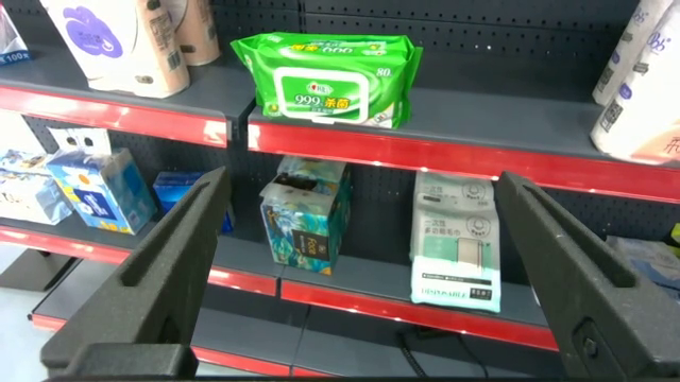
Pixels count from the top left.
Input: What distance separates the green wipes pack at x=323, y=65 from the camera? (Unit: millimeters) Answer in JSON.
Output: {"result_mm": 394}
Input: distance from camera to point x=64, y=149? (Unit: millimeters) Answer in JSON.
Output: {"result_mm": 743}
Input: depth from camera for point x=143, y=37
(Unit: millimeters) Answer in JSON.
Output: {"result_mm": 442}
Input: what depth is point x=448, y=116 at
(Unit: millimeters) Answer in JSON.
Output: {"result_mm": 475}
